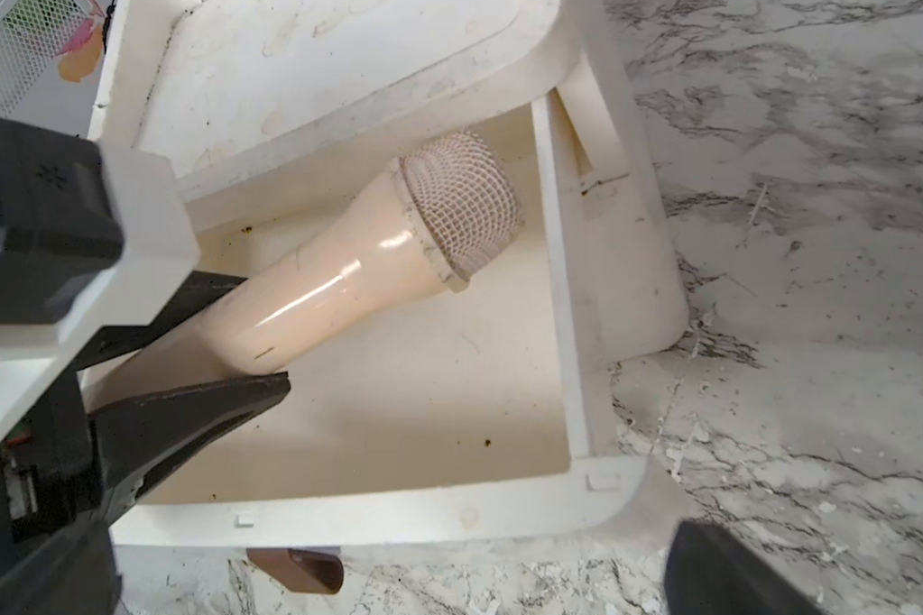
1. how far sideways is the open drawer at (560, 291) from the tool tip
56 mm to the right
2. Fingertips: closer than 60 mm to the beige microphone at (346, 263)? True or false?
false
